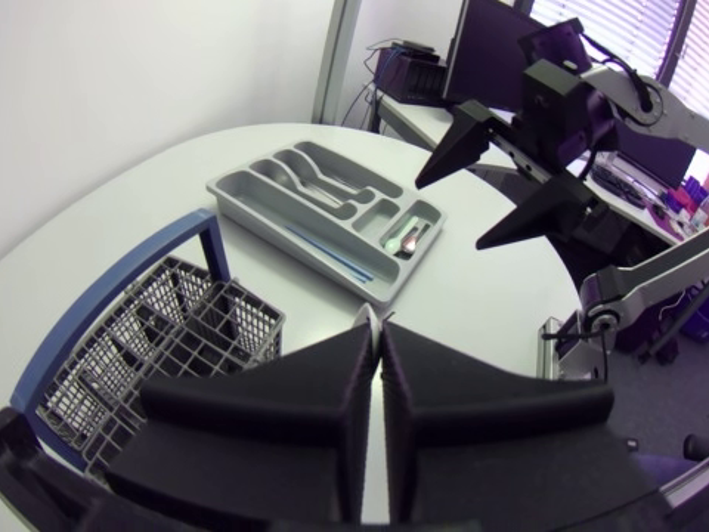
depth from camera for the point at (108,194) 21.0 in
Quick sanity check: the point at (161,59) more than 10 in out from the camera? Yes
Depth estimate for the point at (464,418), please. 1.5 in
